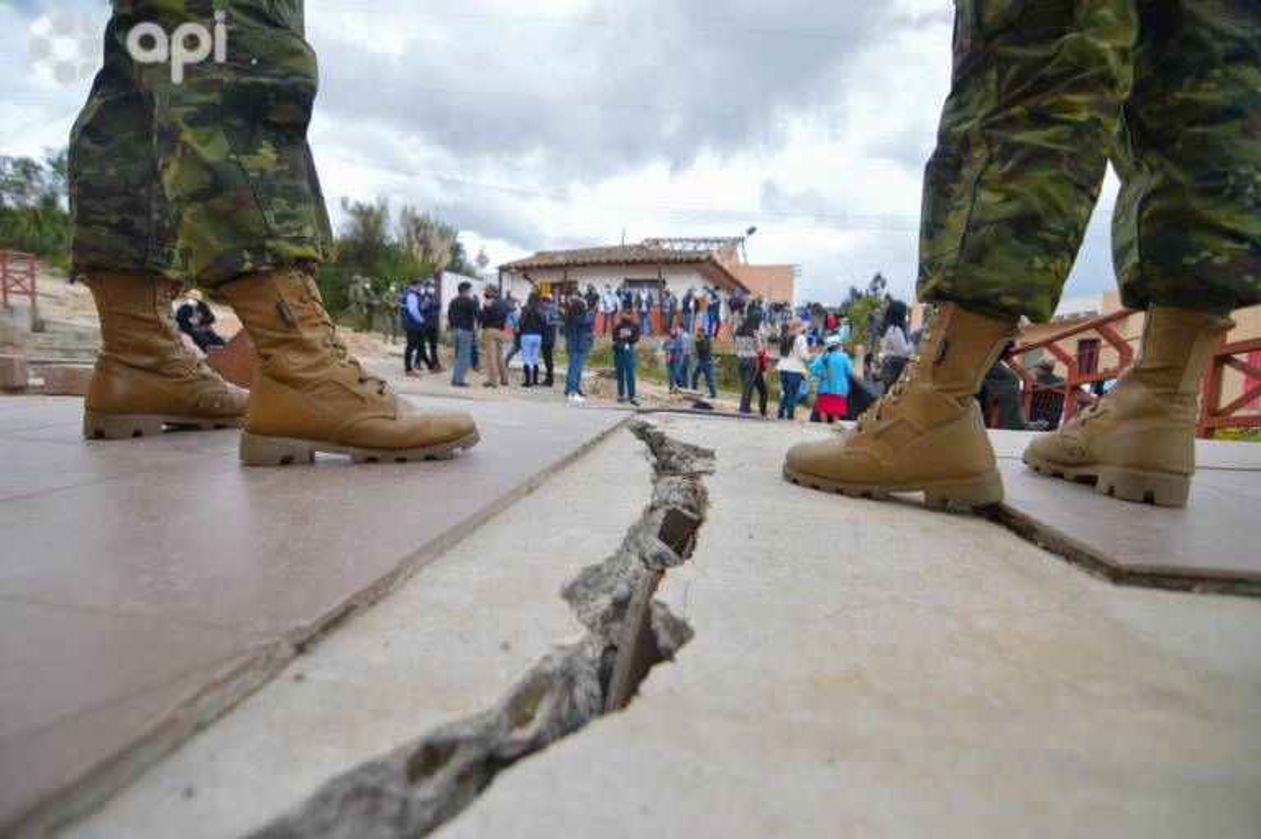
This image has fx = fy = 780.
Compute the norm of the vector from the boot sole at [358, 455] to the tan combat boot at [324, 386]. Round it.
9 centimetres
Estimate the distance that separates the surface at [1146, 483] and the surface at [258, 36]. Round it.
117 centimetres
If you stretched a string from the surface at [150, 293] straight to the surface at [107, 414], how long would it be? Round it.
18 centimetres
